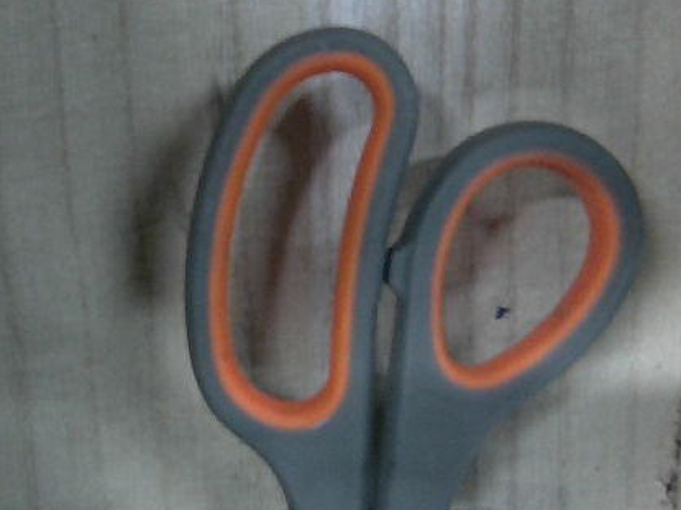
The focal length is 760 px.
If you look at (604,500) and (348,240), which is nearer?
(348,240)

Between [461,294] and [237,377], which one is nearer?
[237,377]

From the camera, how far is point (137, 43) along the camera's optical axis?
0.14 m

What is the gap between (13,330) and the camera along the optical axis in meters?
0.15

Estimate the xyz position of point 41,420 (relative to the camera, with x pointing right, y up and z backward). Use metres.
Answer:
(-0.061, -0.034, -0.153)

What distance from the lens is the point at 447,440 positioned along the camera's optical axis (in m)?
0.13

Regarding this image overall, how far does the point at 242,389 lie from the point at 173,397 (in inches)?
1.17

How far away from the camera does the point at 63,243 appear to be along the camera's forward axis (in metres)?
0.15

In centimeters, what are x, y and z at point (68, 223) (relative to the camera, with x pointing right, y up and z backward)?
(-5.4, 0.6, -14.8)

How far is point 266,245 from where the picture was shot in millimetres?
151

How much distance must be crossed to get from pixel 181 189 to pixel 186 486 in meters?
0.06

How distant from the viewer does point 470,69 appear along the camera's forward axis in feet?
0.48

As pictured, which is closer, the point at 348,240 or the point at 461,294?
the point at 348,240

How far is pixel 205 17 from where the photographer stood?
5.68 inches

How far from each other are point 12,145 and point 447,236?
0.09 metres

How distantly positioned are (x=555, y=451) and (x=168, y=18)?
11.6cm

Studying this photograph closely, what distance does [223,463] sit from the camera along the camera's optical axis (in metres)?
0.16

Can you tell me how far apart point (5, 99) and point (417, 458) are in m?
0.10

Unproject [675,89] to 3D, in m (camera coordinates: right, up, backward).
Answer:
(0.064, 0.031, -0.150)

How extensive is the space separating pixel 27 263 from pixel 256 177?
4.9cm

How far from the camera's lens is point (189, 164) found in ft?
0.48
